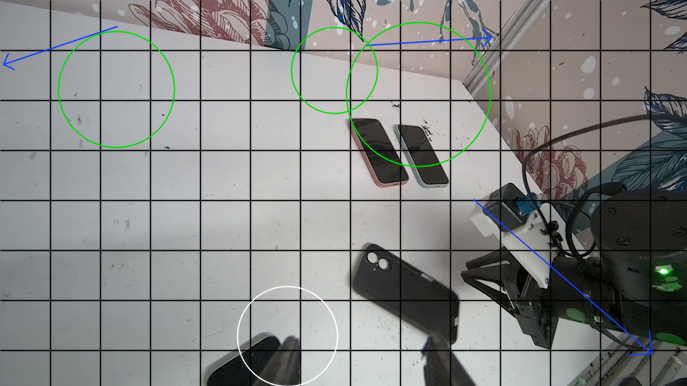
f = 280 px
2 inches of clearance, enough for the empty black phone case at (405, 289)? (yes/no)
No
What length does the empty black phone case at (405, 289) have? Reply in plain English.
Maybe 6.6 inches.
